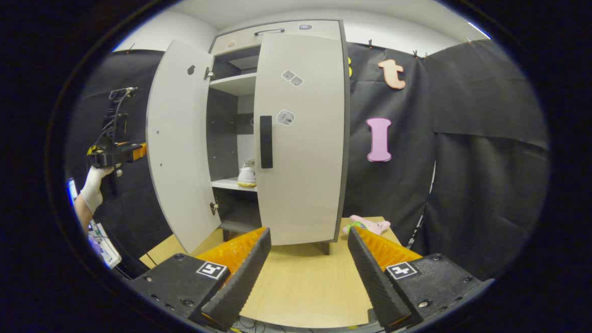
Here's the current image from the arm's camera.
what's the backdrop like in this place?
it's an indoor spot with black fabric hung along the walls and white wall showing above it.
For my depth test, please say which of the worktop @ (300, 290) and the spot at (358, 106) is the farther object.
spot at (358, 106)
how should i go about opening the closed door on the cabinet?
grip the dark vertical handle near the door's left edge and pull it gently towards you.
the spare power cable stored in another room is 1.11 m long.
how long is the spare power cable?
the spare power cable is 1.11 m long.
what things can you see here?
cabinet, white shoe, letter cutouts, black curtains, gripper jaws
